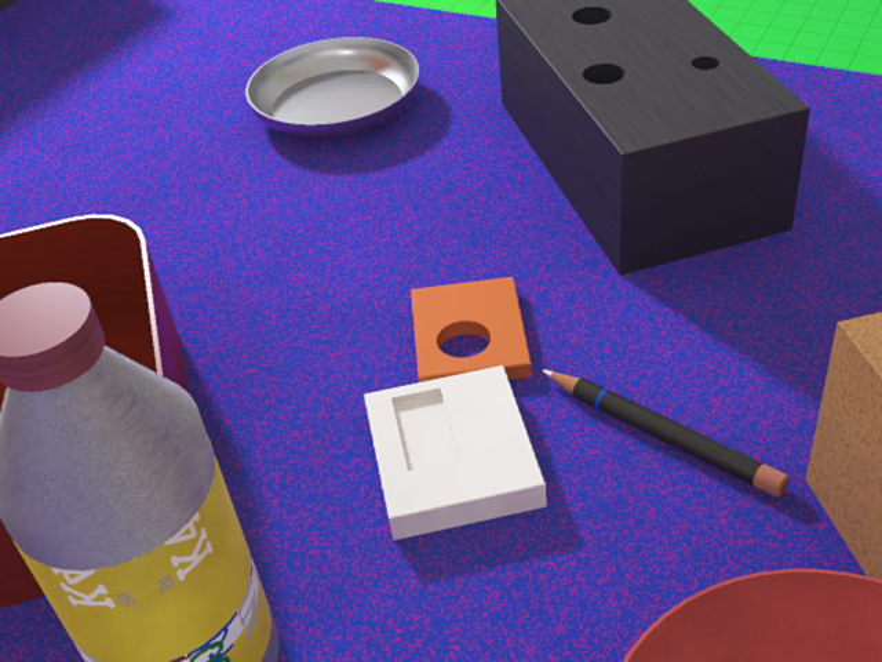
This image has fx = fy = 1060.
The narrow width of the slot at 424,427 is 0.02 m.
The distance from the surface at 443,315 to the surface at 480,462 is 0.10 m.
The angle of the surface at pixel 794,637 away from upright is 32 degrees.
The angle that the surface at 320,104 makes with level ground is 0 degrees.
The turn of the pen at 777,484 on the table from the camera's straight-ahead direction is 45 degrees.
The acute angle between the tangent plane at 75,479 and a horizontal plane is 61 degrees.
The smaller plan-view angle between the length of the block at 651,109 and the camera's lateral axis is 74 degrees.
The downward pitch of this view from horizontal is 42 degrees.
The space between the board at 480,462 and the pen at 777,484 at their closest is 0.02 m.
